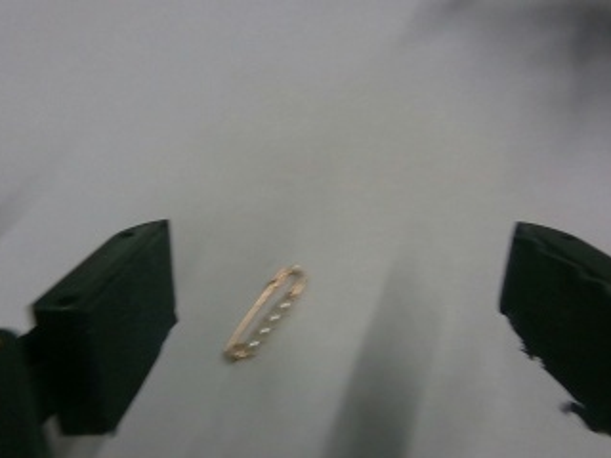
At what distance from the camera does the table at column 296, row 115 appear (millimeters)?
207 millimeters
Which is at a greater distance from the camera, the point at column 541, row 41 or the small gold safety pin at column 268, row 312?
the point at column 541, row 41
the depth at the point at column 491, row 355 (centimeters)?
14.5 centimeters
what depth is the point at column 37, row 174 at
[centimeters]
17.1 centimeters
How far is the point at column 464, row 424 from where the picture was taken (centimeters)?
13.1 centimeters
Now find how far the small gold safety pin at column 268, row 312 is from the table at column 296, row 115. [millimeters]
106 millimeters
